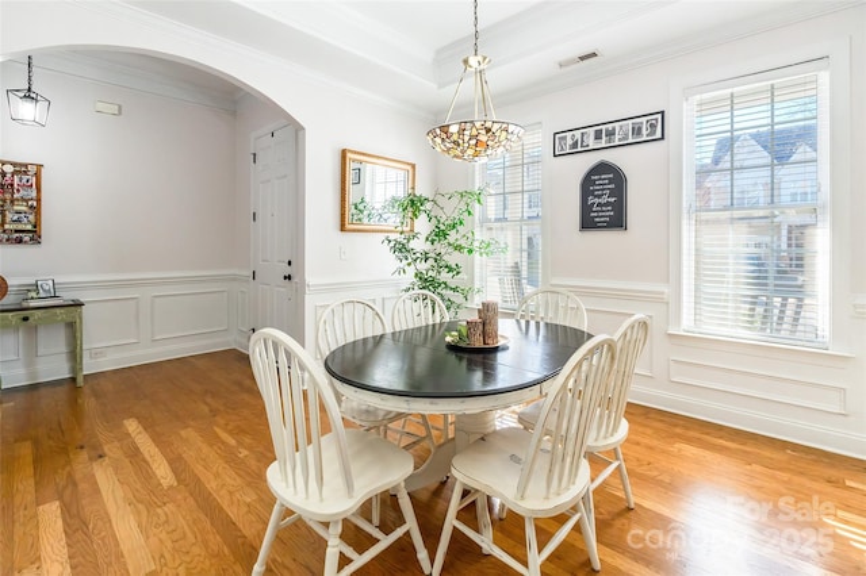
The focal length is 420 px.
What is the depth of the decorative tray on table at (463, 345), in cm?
206.4
